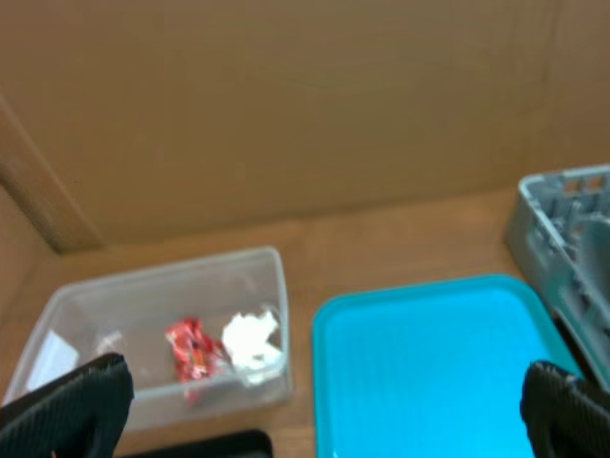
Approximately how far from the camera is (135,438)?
1.656ft

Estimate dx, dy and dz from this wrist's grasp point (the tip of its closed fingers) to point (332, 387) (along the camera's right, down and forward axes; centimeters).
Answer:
(3.0, 16.0, 41.0)

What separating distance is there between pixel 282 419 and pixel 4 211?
62.9cm

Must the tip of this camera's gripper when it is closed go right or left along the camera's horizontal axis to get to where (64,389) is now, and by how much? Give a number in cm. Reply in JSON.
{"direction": "left", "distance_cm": 4.7}

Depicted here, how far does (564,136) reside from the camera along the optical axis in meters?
0.658

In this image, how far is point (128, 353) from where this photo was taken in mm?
602

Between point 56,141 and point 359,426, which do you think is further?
point 56,141

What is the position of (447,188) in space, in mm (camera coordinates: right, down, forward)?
(257, -72, 727)

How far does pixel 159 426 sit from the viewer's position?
0.509m

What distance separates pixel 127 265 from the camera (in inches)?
29.71

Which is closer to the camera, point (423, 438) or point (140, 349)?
point (423, 438)

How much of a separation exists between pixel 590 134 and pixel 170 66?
669mm

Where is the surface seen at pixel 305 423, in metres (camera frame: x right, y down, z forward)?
(0.001, 0.227, 0.482)

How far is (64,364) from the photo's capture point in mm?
558

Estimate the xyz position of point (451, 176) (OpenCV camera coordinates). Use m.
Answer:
(0.258, -0.093, 0.710)

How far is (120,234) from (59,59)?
0.329 m

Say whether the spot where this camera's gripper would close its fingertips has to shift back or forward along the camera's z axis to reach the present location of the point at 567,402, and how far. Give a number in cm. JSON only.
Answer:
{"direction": "back", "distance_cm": 1.9}

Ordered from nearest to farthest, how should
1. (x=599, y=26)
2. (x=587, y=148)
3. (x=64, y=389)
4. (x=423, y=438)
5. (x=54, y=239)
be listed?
1. (x=64, y=389)
2. (x=423, y=438)
3. (x=599, y=26)
4. (x=587, y=148)
5. (x=54, y=239)

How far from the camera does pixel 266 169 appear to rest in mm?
707

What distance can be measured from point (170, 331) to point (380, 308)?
290mm

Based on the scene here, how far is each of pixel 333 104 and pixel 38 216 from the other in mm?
584

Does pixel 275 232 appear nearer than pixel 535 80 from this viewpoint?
No

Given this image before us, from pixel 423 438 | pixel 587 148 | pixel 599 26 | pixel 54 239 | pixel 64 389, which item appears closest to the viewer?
pixel 64 389

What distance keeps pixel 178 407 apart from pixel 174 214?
391 millimetres

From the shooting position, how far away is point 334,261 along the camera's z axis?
667mm

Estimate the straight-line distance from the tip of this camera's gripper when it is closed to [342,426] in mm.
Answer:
421

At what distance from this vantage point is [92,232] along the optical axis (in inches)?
31.82
